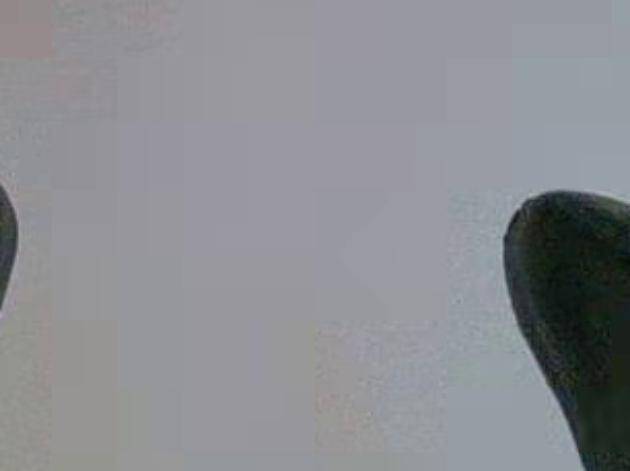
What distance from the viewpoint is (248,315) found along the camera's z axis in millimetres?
214

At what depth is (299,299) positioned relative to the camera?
216 millimetres

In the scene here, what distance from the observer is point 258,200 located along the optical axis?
24.7 centimetres

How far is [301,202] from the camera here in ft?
0.80

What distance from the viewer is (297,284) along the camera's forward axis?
22.0cm

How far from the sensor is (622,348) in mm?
85

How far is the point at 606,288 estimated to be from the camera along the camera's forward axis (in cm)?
8.8
